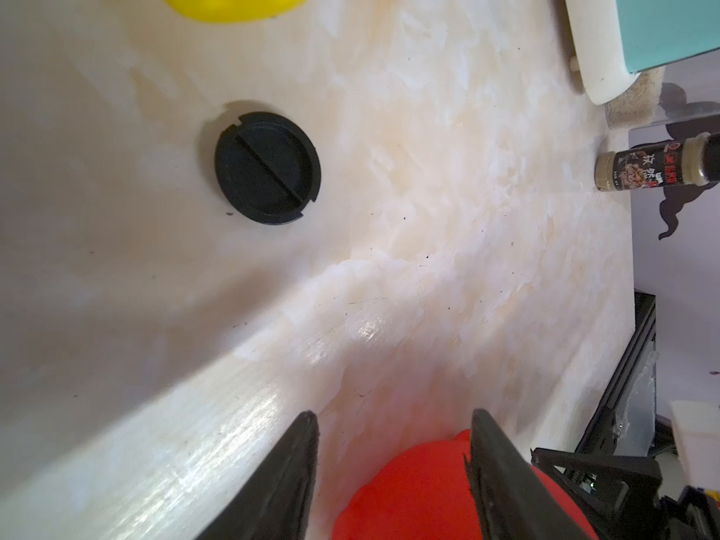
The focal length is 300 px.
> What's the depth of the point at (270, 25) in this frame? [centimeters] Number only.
11.3
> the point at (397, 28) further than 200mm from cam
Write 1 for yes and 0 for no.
0
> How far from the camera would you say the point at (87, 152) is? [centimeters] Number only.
9.4
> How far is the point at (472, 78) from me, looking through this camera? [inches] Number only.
6.8
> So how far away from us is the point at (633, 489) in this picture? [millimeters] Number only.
198
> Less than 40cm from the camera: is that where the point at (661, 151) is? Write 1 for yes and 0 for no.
1
